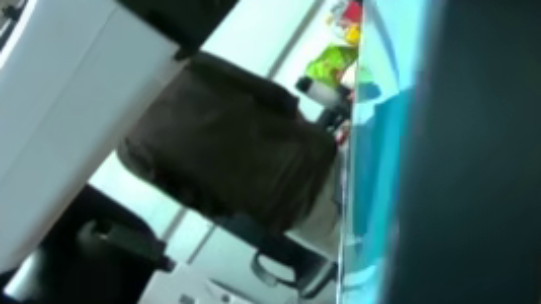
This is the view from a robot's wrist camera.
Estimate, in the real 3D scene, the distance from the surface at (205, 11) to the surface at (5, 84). 3.6 inches
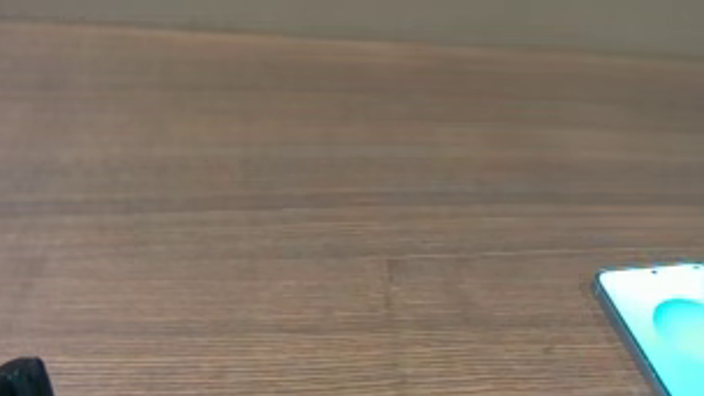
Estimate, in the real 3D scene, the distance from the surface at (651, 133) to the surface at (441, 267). 9.3 inches
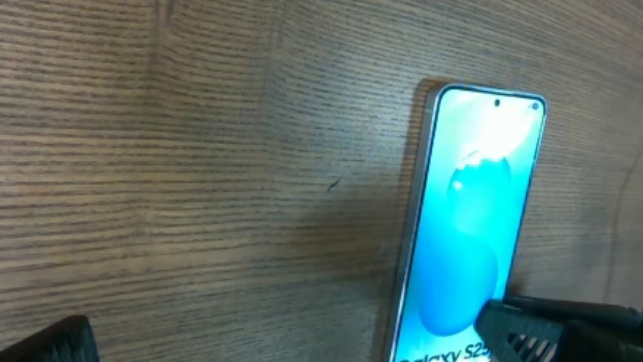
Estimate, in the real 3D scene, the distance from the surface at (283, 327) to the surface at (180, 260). 2.1 inches
